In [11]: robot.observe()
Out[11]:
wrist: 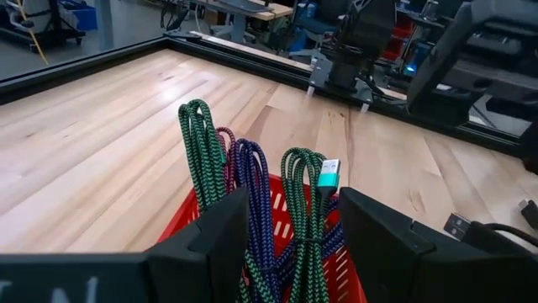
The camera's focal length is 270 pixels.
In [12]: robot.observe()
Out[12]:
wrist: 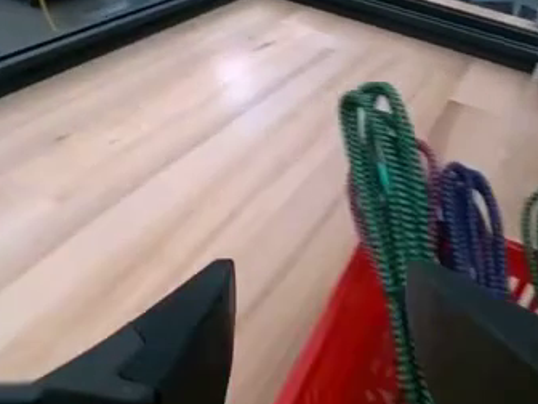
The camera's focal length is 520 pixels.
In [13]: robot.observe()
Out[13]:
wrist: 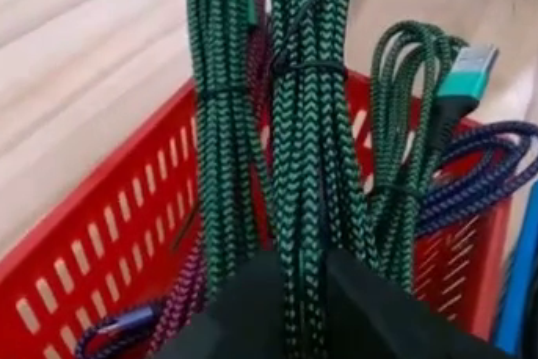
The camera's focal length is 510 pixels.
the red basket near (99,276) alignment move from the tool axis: left by 2 in, down by 1 in
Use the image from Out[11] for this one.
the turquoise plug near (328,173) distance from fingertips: 3 in
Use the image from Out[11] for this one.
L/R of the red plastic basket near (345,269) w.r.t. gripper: right
